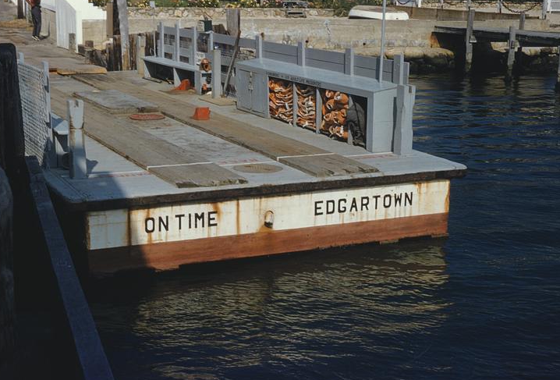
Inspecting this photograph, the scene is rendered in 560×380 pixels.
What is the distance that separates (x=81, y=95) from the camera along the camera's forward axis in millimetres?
21719

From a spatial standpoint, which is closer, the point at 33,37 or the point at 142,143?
the point at 142,143

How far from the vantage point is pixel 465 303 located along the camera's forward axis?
41.3 ft

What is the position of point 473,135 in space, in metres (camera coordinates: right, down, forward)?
(6.37, -1.79, 27.09)

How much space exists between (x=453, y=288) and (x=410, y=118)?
360cm

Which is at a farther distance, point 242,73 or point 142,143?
point 242,73

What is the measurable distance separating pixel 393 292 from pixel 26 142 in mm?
8468

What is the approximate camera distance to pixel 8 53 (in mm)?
11353

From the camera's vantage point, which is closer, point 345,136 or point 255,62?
point 345,136

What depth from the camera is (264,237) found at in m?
13.7

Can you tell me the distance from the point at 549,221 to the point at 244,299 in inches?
298

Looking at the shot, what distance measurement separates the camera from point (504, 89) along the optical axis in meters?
41.0

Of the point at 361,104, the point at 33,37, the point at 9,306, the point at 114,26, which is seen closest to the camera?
the point at 9,306

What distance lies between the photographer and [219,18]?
47.0 meters

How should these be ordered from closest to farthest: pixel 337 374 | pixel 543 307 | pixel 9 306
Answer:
pixel 9 306, pixel 337 374, pixel 543 307

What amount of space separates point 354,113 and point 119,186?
512 cm

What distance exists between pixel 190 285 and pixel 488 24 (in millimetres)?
43566

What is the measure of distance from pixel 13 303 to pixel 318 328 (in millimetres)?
7562

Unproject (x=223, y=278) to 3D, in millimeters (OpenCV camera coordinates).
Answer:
(-909, 1430, 13308)

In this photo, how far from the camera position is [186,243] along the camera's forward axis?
13.2 metres

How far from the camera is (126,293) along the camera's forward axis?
12681 mm

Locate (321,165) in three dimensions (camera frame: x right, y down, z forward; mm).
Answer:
(726, -434, 14384)

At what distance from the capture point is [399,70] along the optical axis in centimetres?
1563
